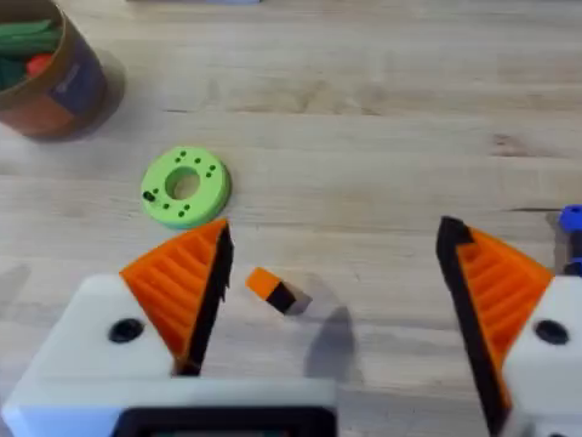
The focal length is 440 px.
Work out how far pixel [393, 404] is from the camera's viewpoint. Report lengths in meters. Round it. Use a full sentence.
From the viewpoint of this photo, pixel [393, 404] is 0.38 meters away.
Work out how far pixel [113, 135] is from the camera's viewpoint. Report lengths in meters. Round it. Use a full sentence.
From the viewpoint of this photo, pixel [113, 135] is 0.52 meters away.
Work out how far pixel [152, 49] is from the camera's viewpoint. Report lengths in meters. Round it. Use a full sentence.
From the viewpoint of this photo, pixel [152, 49] is 0.56 meters away.
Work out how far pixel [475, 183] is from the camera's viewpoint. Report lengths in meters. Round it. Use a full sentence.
From the viewpoint of this photo, pixel [475, 183] is 0.43 meters away.
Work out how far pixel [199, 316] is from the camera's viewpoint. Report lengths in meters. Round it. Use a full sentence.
From the viewpoint of this photo, pixel [199, 316] is 0.17 meters away.
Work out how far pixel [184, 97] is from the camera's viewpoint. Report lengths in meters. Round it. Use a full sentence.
From the viewpoint of this photo, pixel [184, 97] is 0.53 meters away.
